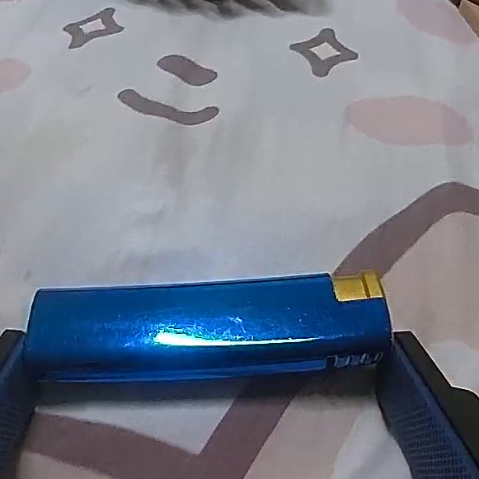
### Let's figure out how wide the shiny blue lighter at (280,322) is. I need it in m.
approximately 0.021 metres

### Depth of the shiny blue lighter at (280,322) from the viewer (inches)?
approximately 4.1 inches

